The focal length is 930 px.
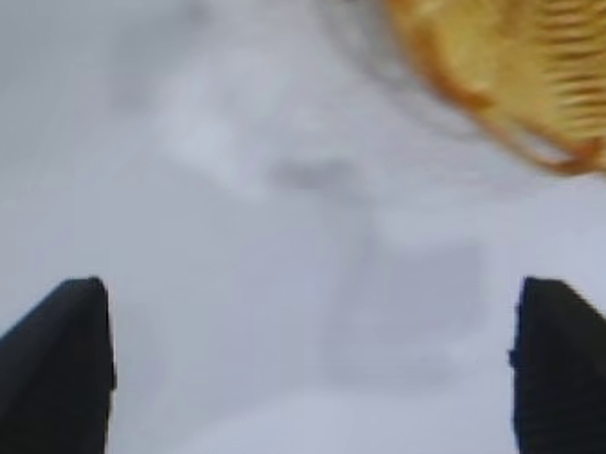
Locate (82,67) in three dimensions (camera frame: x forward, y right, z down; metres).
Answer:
(0.210, -0.050, -0.036)

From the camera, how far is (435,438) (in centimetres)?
24.4

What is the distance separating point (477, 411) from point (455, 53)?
99 millimetres

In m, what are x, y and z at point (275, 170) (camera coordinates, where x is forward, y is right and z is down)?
(0.223, -0.007, -0.014)

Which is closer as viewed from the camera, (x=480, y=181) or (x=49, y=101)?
(x=49, y=101)

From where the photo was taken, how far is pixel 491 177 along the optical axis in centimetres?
23.2

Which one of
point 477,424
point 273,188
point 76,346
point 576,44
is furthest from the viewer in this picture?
point 477,424

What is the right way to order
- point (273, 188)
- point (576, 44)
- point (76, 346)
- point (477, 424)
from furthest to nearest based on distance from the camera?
1. point (477, 424)
2. point (273, 188)
3. point (576, 44)
4. point (76, 346)

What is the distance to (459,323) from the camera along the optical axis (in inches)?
9.41

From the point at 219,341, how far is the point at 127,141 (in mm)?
54

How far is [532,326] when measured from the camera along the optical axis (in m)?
0.12

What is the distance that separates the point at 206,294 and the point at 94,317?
11.3 cm

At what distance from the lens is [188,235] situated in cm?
22.3

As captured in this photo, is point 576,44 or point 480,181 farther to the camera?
point 480,181

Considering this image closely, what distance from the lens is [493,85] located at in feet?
0.65

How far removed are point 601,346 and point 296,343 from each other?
13.6 cm

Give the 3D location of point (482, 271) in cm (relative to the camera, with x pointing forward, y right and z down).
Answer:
(23.7, 4.5, 1.1)

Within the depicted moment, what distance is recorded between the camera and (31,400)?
0.310ft

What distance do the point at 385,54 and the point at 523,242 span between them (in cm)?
6.0

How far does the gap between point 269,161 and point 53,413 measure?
0.419 feet

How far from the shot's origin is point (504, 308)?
24.0 centimetres

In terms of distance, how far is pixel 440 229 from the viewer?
0.23 metres
